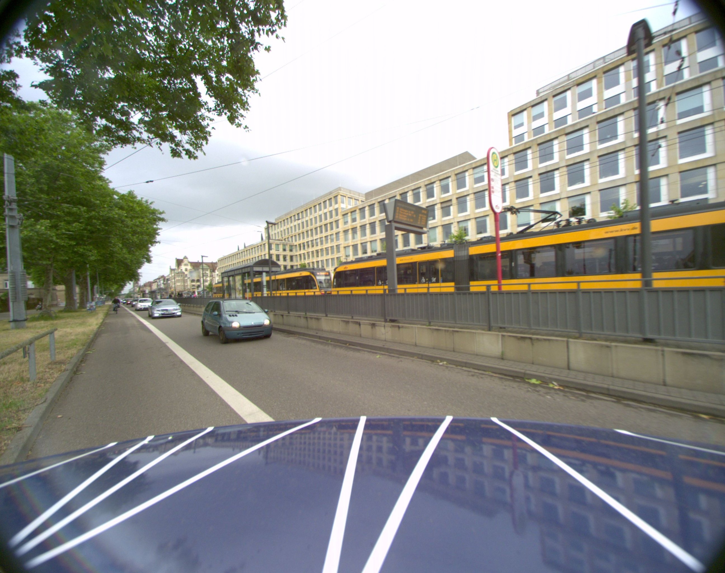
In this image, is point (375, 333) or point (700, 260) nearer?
point (375, 333)

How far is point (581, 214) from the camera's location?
3409 cm

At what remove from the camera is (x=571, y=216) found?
1198 inches

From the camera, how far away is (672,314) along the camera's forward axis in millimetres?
3424

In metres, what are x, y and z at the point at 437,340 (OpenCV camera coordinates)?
(1.68, 1.18, 5.84)

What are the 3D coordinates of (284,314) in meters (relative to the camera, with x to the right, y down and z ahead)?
(-3.84, 1.22, 12.29)

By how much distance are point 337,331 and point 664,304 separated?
23.6ft

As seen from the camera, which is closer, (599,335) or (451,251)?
(599,335)

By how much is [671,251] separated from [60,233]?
32323 millimetres

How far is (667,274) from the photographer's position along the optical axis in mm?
8484

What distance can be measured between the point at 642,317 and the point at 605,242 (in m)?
8.11

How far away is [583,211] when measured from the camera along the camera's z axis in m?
34.0

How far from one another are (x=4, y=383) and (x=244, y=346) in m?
4.57

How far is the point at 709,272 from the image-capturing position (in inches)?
308

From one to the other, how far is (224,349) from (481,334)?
7.29 meters

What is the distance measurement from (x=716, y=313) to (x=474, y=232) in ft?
124

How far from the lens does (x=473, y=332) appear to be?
17.6ft

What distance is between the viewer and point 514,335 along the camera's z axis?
4.79 meters

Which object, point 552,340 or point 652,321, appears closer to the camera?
point 652,321

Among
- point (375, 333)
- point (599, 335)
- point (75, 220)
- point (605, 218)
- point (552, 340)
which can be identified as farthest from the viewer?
point (605, 218)

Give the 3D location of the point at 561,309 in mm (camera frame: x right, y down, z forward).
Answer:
(3309, 339, 4256)

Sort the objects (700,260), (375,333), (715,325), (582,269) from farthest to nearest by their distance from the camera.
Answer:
1. (582,269)
2. (700,260)
3. (375,333)
4. (715,325)

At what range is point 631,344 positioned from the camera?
3.70 metres
